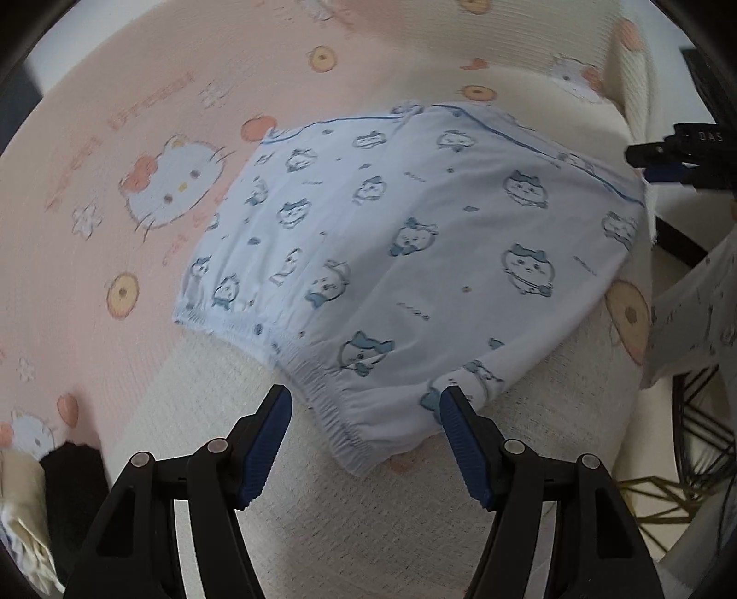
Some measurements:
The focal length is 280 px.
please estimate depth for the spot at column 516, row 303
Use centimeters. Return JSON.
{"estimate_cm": 15.2}
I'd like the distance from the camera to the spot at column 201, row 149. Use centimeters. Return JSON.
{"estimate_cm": 34.4}
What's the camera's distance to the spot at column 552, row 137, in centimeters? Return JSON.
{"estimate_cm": 21.4}
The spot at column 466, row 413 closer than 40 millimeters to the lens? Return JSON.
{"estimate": false}
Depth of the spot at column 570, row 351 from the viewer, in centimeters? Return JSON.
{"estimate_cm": 13.9}
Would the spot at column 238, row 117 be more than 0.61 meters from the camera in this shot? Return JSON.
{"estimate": false}
